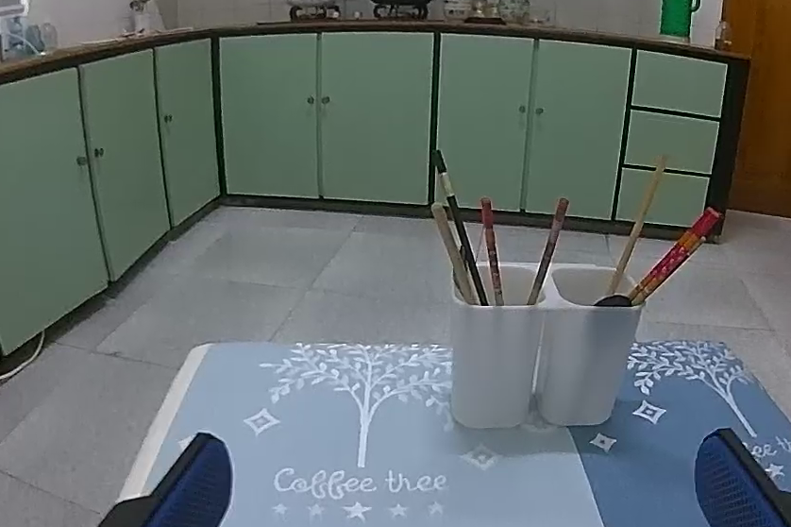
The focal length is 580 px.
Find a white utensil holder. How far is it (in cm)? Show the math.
Pixel: (496, 341)
Opposite edges: (451, 346), (539, 346)
Size in the image = 539 - 451 = 88 px
True size: about 6.9 cm
Distance from the camera = focal length * true size / size in the image = 580 * 6.9 / 88 = 45.5 cm
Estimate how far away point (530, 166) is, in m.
2.245
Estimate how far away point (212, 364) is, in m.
0.539
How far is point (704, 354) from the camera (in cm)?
59.8
